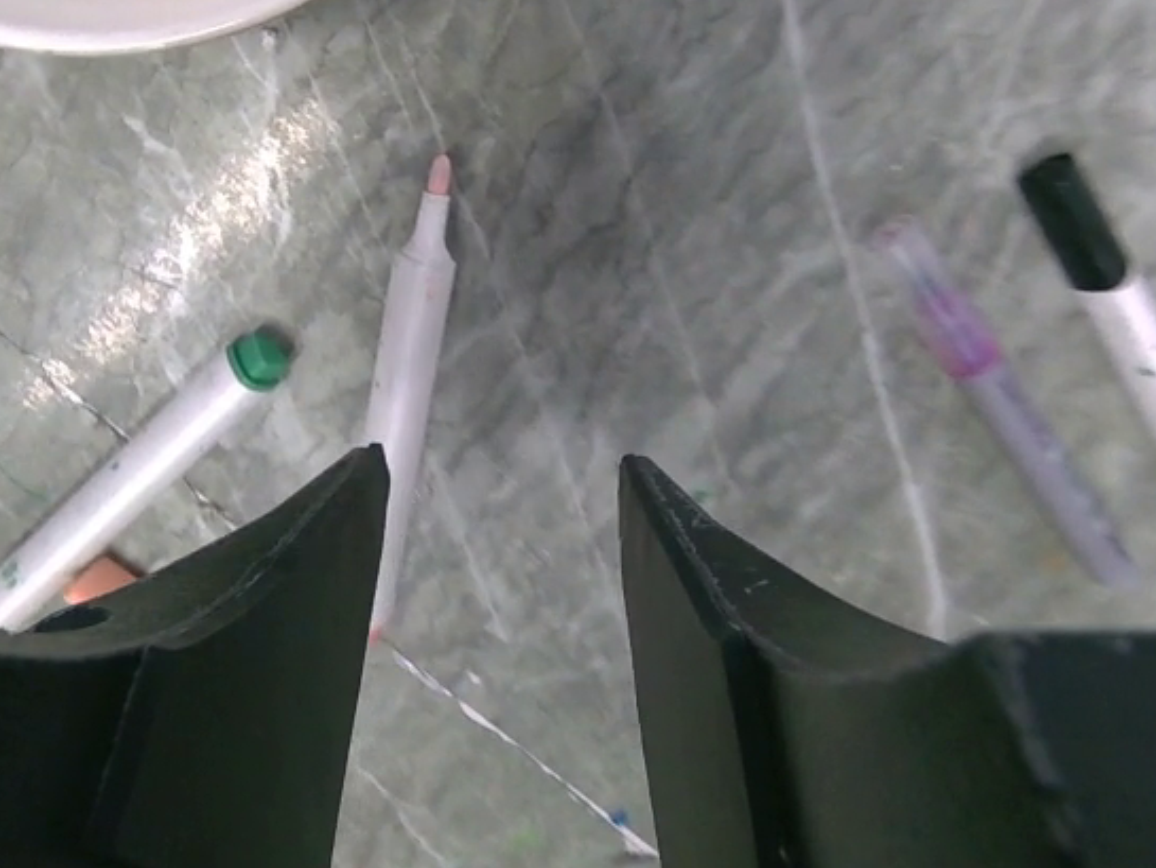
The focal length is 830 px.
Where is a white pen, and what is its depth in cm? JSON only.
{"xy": [1112, 287], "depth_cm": 18.0}
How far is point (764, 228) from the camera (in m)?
0.18
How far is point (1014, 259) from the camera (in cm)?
18.7
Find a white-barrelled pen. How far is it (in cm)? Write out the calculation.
Position in the image: (423, 266)
Edges: (371, 391), (430, 401)
Apparent span = sqrt((430 - 371)^2 + (401 - 391)^2) = 60 px
Physical span: about 1.3 cm
Distance from the camera = focal length * physical span / apparent span = 830 * 1.3 / 60 = 18.0 cm
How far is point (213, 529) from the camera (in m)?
0.19
